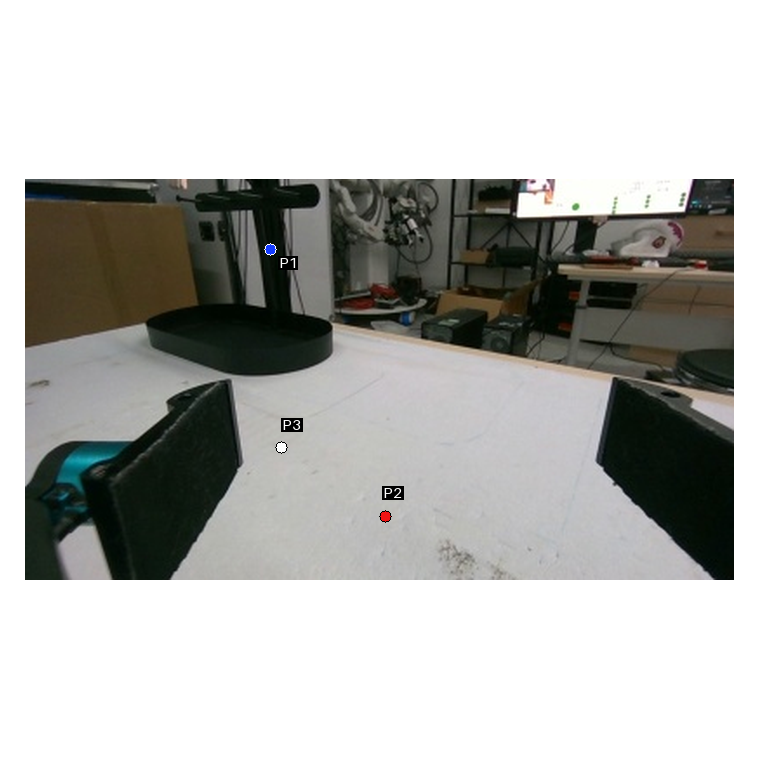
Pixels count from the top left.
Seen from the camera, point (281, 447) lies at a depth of 28.1 cm.
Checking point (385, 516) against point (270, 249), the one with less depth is point (385, 516).
